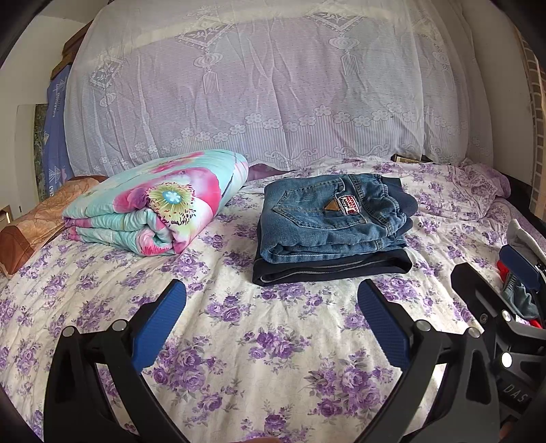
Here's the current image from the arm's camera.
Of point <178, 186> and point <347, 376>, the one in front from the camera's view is point <347, 376>.
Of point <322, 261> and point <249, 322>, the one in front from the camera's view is point <249, 322>.
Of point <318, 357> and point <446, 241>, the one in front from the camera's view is point <318, 357>.
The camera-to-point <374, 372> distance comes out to 14.2 centimeters.
